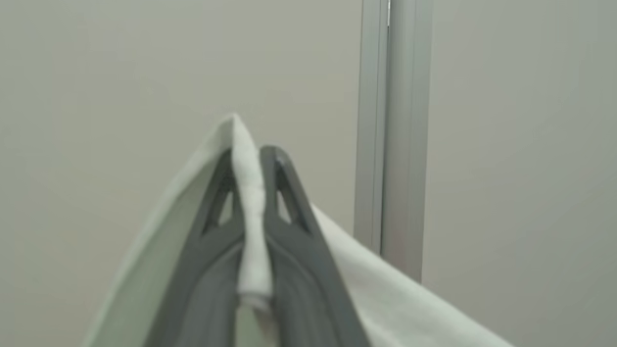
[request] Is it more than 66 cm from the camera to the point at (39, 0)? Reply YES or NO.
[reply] NO
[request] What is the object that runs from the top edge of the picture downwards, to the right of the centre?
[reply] It is a grey, metallic-looking vertical post between pale panels.
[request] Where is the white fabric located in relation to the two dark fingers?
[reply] The white fabric is between the two dark fingers and drapes down on both sides of them.
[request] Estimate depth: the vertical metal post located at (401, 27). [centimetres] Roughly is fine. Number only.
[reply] 44
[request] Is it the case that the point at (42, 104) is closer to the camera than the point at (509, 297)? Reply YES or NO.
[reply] YES
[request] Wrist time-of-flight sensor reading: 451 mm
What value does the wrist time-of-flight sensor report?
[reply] 451 mm
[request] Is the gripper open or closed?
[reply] The gripper is closed, with its fingertips pinched together on the material between them.
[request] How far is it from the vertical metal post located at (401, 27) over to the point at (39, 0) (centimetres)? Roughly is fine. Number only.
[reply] 31
